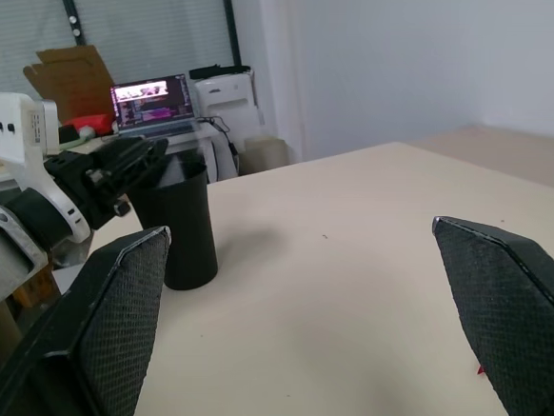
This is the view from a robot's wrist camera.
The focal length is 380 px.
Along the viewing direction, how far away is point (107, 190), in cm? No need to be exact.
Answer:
About 30 centimeters from the camera.
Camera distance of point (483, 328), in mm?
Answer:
Approximately 80 millimeters.
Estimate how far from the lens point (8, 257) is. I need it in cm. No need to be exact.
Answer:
25 centimeters or so.
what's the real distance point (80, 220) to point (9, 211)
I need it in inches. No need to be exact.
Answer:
That's roughly 2 inches.
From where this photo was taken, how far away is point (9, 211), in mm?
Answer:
About 249 millimeters from the camera.
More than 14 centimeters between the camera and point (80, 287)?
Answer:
No
